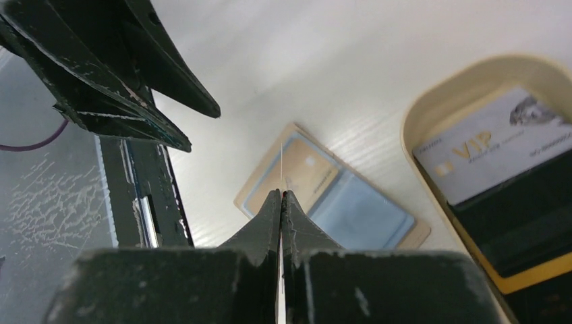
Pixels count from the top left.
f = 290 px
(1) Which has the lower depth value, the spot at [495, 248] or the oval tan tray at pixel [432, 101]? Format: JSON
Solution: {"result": "spot at [495, 248]"}
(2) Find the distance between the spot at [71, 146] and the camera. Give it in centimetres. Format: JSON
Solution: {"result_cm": 47.5}
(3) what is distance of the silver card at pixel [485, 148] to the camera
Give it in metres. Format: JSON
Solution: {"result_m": 0.205}
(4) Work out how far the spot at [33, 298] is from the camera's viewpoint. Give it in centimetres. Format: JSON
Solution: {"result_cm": 44.7}
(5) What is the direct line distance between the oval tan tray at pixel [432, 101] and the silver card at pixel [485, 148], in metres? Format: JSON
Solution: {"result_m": 0.050}
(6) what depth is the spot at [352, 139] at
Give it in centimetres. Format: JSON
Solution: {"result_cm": 26.6}
